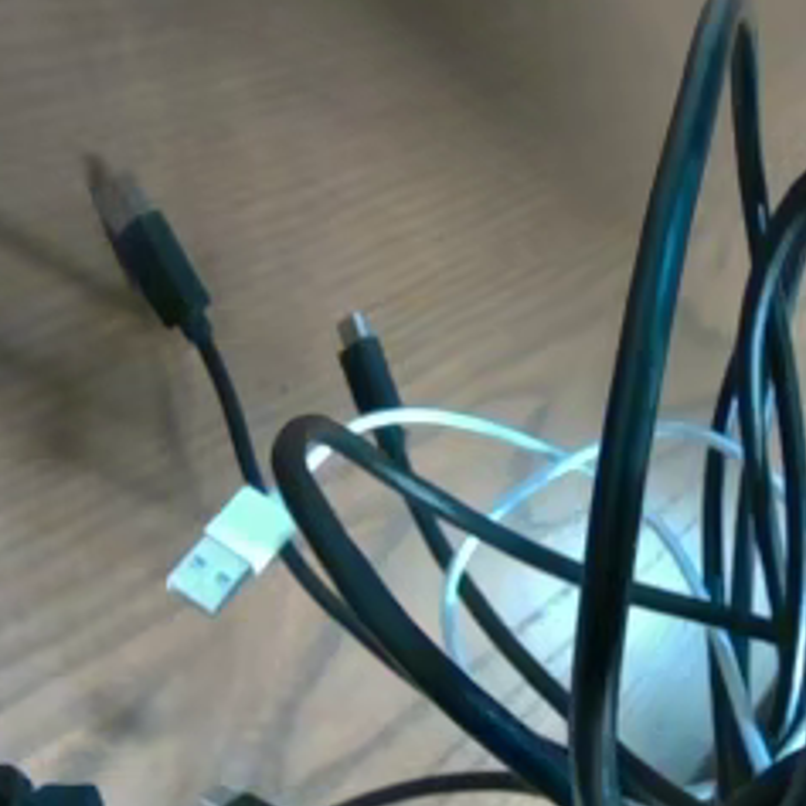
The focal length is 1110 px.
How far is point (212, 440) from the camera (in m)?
0.296
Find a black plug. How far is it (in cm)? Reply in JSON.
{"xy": [144, 243], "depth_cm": 27.6}
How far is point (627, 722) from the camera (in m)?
0.448
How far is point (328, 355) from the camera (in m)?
0.337
